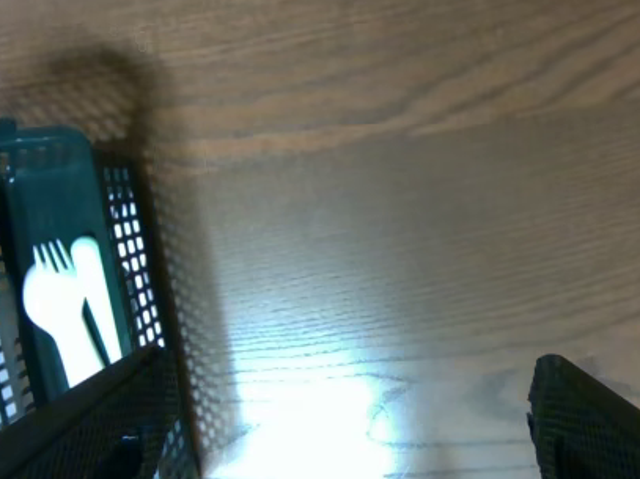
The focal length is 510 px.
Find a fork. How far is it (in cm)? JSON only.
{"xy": [51, 289], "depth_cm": 37.0}
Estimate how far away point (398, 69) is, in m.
0.361
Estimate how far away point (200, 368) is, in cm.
38.4
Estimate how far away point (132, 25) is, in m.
0.369
